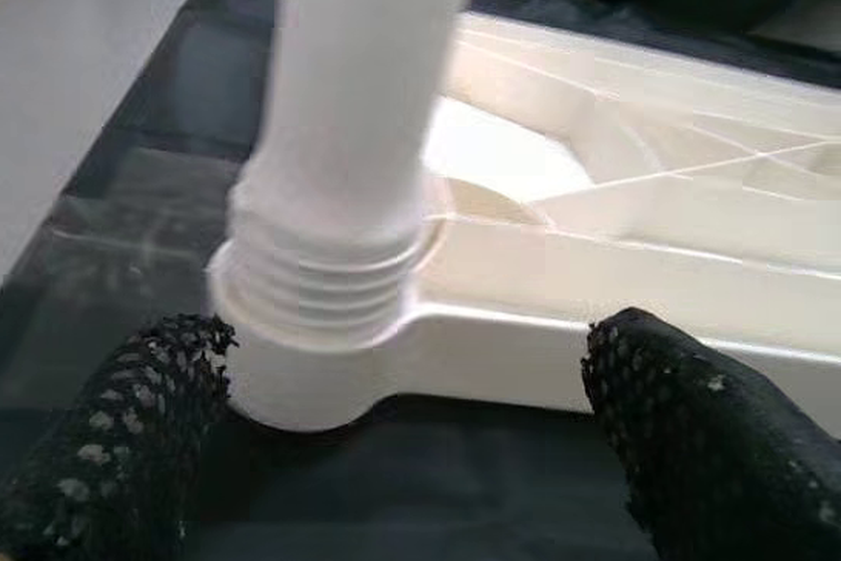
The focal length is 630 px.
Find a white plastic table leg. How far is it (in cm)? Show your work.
Position in the image: (311, 275)
Edge pixels: (254, 154), (425, 187)
Span in pixels = √((425 - 254)² + (187 - 154)²) = 174 px
Real span ≈ 3.9 cm
Distance from the camera = focal length × real span / span in pixels = 630 × 3.9 / 174 = 14.1 cm
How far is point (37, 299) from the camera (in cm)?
18.4
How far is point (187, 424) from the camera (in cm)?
8.1
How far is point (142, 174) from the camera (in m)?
0.248
